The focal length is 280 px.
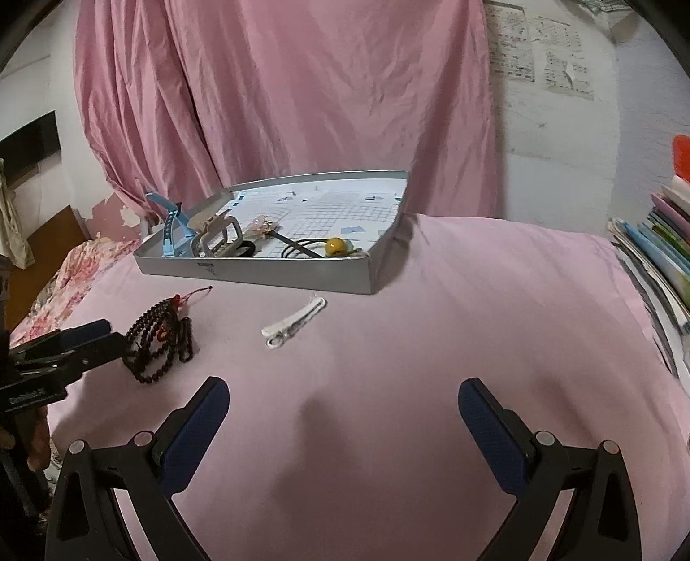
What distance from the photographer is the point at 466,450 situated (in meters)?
0.11

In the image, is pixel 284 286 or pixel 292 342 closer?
pixel 292 342

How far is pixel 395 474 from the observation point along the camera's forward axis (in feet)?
0.34

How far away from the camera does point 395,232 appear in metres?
0.26

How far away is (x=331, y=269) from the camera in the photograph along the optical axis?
20.8 centimetres

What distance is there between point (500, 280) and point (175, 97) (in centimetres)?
102.9

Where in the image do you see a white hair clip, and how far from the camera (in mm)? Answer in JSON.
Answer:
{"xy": [294, 323], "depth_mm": 199}

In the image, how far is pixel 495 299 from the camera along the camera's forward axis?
0.610 ft

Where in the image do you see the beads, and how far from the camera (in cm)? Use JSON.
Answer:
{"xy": [162, 343], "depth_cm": 20.2}

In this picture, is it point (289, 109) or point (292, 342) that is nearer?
point (292, 342)

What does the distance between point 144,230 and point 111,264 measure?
407 mm

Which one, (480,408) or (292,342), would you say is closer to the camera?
(480,408)

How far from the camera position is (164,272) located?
29.8 centimetres

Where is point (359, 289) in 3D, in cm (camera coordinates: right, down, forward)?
(1.1, 0.7, 21.4)

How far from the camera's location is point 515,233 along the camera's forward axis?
25.9 cm

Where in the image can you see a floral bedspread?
[65, 276]

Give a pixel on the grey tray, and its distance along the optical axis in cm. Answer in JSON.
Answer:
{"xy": [258, 276], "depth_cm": 23.9}

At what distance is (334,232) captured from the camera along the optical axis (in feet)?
1.00

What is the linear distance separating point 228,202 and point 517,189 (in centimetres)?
82.6

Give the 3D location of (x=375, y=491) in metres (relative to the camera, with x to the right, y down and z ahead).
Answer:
(0.014, 0.096, 0.099)

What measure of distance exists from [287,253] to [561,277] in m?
0.27
